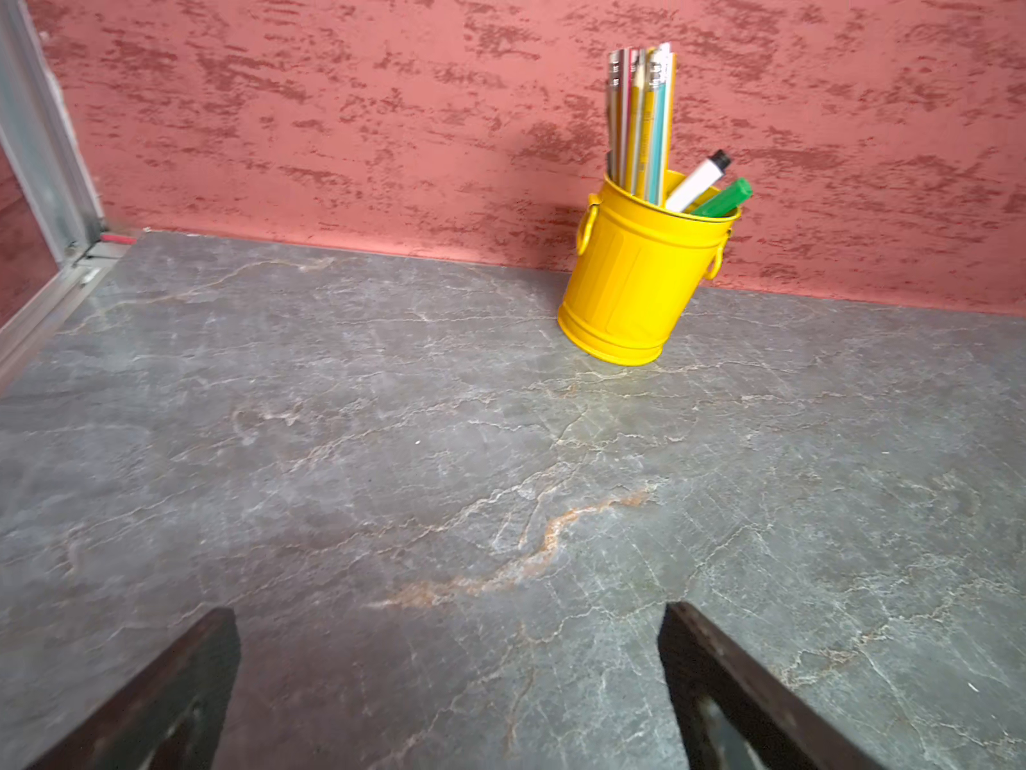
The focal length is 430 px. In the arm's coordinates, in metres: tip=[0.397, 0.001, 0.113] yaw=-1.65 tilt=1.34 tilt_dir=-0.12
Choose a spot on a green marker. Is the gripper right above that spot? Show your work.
Green marker: at (733, 196)
Where the gripper would land: (410, 748)
Gap right in the image ~ 0.193 m
Gap up in the image ~ 0.261 m
Image right, in the arm's axes = (cos(yaw), sin(yaw)) = (cos(-1.65), sin(-1.65)) = (-0.079, -0.997)
Image up, in the arm's axes = (-sin(yaw), cos(yaw)) = (0.997, -0.079)
Move = gap right * image right + gap up * image up = 0.193 * (-0.079, -0.997) + 0.261 * (0.997, -0.079) = (0.245, -0.213) m
Goal = tip + move = (0.397, 0.001) + (0.245, -0.213) = (0.642, -0.212) m
Length of the move = sqrt(0.245**2 + (-0.213)**2) = 0.325 m
Lined up (within 0.02 m)? 0.325 >= 0.02, so no
